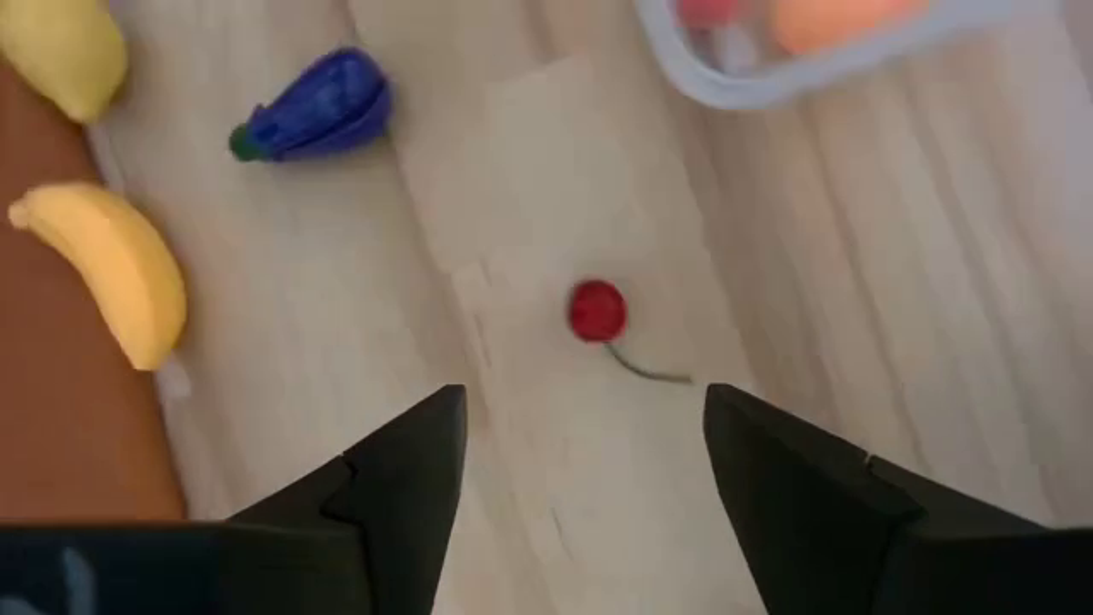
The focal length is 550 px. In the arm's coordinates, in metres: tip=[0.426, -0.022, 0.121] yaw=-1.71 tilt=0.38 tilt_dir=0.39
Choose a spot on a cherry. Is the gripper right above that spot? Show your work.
Cherry: pixel (595, 311)
Going straight down, the gripper lands at: (629, 346)
Offset right in the picture: about -0.013 m
Offset up in the picture: about 0.015 m
Picture right, in the arm's axes = (cos(yaw), sin(yaw)) = (cos(-1.71), sin(-1.71)) = (-0.139, -0.990)
Picture up, in the arm's axes = (-sin(yaw), cos(yaw)) = (0.990, -0.139)
Move = offset right * picture right + offset up * picture up = -0.013 * (-0.139, -0.990) + 0.015 * (0.990, -0.139) = (0.017, 0.011) m
New position = tip + move = (0.426, -0.022) + (0.017, 0.011) = (0.443, -0.011) m
Length of the move = sqrt(0.017^2 + 0.011^2) = 0.02025 m
Lined up (within 0.02 m)? 0.02025 >= 0.02, so no
